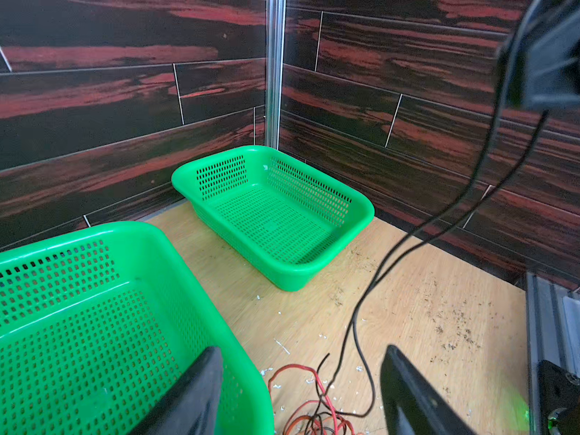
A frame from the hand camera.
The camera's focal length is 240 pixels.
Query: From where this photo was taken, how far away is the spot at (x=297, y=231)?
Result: 20.9 inches
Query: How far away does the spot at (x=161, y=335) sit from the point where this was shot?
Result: 13.4 inches
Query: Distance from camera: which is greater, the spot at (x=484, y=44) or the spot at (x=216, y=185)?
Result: the spot at (x=216, y=185)
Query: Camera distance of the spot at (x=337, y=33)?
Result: 21.0 inches
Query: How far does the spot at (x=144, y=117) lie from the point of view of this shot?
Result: 18.5 inches
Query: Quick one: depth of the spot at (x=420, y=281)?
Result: 18.3 inches
